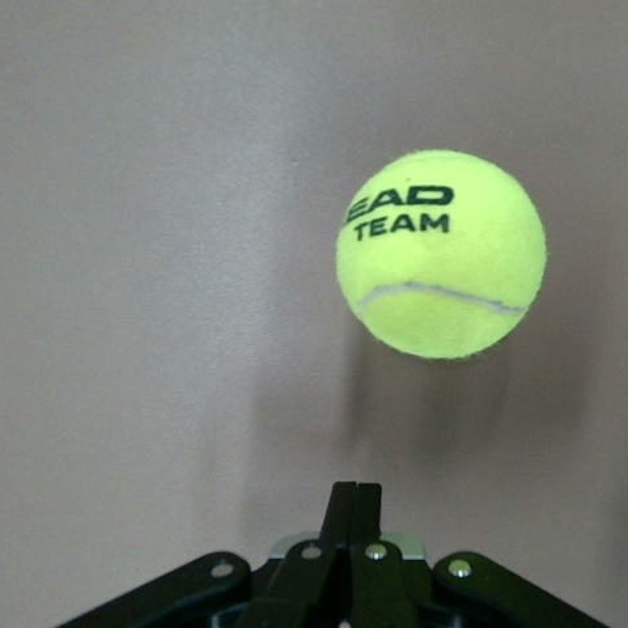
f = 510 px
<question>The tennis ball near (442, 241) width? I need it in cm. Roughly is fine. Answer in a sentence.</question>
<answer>The tennis ball near (442, 241) measures 6 cm across.</answer>
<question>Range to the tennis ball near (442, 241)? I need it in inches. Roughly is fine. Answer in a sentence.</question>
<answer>The depth of the tennis ball near (442, 241) is 5 in.</answer>
